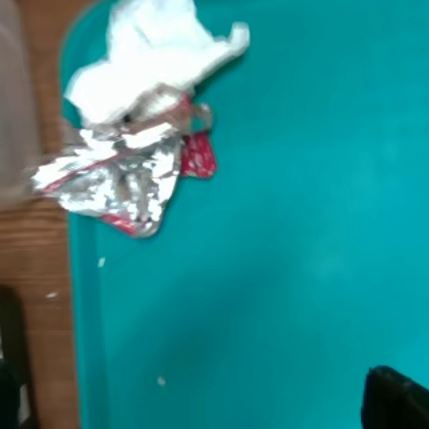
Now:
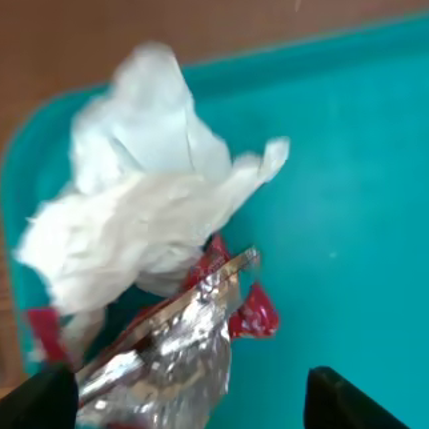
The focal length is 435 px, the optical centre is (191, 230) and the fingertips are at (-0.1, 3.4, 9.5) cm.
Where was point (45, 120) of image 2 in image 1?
[94, 13]
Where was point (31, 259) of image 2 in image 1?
[75, 96]
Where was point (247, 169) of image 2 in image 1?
[219, 43]
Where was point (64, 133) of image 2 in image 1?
[105, 24]
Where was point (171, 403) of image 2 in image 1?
[138, 198]
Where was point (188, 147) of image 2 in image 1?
[185, 33]
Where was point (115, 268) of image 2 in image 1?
[123, 100]
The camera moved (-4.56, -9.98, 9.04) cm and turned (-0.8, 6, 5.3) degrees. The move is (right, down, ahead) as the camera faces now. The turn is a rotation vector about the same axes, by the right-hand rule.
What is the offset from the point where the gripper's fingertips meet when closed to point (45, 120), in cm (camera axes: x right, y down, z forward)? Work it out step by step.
Same point in image 1: (94, 13)
Lens distortion: small
Without the rotation = (94, 13) rotated by (0.8, -6, -5.3) degrees = (23, 11)
Parallax in y = 11 − 120 = -109 px
Pixels from centre = 11 − 230 = -219 px
Depth = (focal length × move down − pixels from centre × move ahead) / parallax = (435 × (-9.98) − (-219) × 9.04) / (-109) = (-4341.3 − (-1979.76)) / (-109) = -2361.54 / (-109) = 21.7 cm
Right of the camera = (x − centre x) × depth / focal length = (45 − 191) × 21.7 / 435 = -7.3 cm
Down from the camera = (y − centre y) × depth / focal length = (120 − 230) × 21.7 / 435 = -5.5 cm
From the fingertips = (right, down, depth) − fingertips = (-7.3, -5.5, 21.7) − (-0.1, 3.4, 9.5) = (-7.2, -8.9, 12.2) cm
Is that point where the fingertips would close? no
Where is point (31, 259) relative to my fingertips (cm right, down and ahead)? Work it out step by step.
Same point in image 1: (75, 96)
Lens distortion: small
Without the rotation = (75, 96) rotated by (0.8, -6, -5.3) degrees = (11, 98)
Parallax in y = 98 − 259 = -161 px
Pixels from centre = 98 − 230 = -132 px
Depth = (focal length × move down − pixels from centre × move ahead) / parallax = (435 × (-9.98) − (-132) × 9.04) / (-161) = (-4341.3 − (-1193.28)) / (-161) = -3148.02 / (-161) = 19.6 cm
Right of the camera = (x − centre x) × depth / focal length = (31 − 191) × 19.6 / 435 = -7.2 cm
Down from the camera = (y − centre y) × depth / focal length = (259 − 230) × 19.6 / 435 = 1.3 cm
From the fingertips = (right, down, depth) − fingertips = (-7.2, 1.3, 19.6) − (-0.1, 3.4, 9.5) = (-7.1, -2.1, 10.1) cm
Is that point where the fingertips would close? no
